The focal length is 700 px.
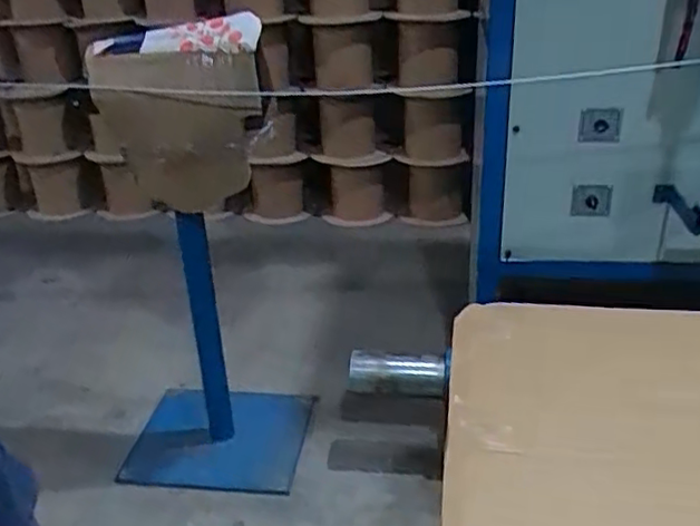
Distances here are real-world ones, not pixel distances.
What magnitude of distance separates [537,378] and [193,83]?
816mm

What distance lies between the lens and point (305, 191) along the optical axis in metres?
2.90

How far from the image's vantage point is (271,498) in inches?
66.11

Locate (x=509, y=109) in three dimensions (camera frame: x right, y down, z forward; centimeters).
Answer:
(35.1, -33.7, 152.9)

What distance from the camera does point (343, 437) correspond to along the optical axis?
6.012ft

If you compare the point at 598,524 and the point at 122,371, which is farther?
the point at 122,371

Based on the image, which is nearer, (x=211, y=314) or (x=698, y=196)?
(x=211, y=314)

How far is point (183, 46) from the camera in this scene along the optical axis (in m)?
1.28

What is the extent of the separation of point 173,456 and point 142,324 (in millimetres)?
661

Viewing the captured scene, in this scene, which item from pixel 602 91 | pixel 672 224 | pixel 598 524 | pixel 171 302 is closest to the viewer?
pixel 598 524

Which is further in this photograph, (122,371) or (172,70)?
(122,371)

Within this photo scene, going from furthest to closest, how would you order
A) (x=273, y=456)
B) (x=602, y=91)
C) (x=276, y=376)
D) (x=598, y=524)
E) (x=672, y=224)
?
(x=276, y=376) → (x=273, y=456) → (x=672, y=224) → (x=602, y=91) → (x=598, y=524)

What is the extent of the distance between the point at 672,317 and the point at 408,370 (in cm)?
74.6

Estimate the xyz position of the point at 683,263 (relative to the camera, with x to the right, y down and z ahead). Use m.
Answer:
(0.776, 0.001, 1.619)

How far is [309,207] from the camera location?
2.94 metres

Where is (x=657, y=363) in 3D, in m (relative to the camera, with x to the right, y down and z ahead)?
(0.378, 0.124, 0.857)

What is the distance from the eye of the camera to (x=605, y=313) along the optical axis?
1.01 meters

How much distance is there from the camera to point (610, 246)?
168.5cm

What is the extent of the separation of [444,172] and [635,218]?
1.24m

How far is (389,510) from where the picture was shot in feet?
5.38

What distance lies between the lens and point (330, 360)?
209.5 centimetres

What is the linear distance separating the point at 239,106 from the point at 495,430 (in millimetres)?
855

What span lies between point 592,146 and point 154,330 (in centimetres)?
146.4
